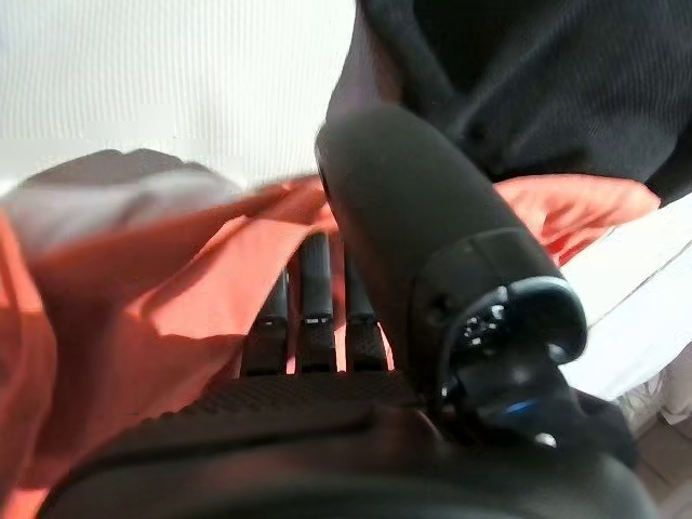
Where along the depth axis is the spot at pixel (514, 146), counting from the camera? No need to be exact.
18 cm
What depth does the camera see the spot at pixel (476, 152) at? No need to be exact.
18 cm
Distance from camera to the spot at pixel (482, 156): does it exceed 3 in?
Yes
